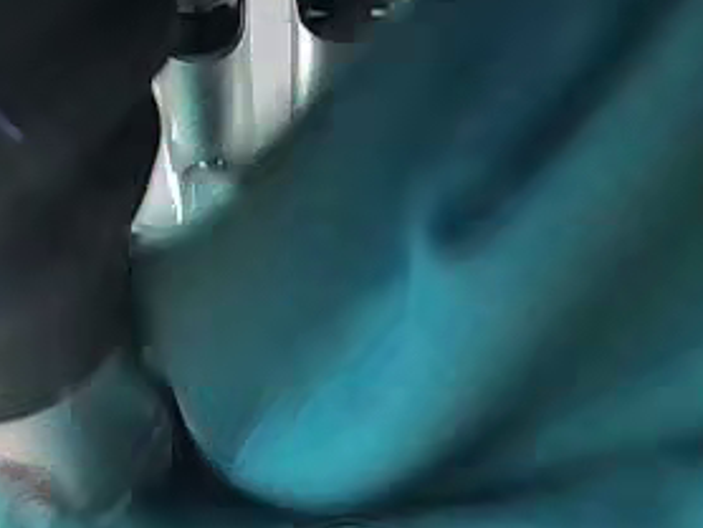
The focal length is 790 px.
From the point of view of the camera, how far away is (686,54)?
0.278 feet

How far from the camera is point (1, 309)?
62 millimetres

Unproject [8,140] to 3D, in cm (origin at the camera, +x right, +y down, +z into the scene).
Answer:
(-2.3, -0.8, 5.3)

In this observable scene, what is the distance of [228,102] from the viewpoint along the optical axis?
119mm

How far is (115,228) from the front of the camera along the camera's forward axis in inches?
2.71

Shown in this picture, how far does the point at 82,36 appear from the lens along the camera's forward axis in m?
0.06

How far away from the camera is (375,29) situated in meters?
0.09

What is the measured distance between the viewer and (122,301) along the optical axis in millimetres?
78

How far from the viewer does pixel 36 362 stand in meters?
0.07

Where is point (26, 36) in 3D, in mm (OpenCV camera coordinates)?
(-21, -15, 52)

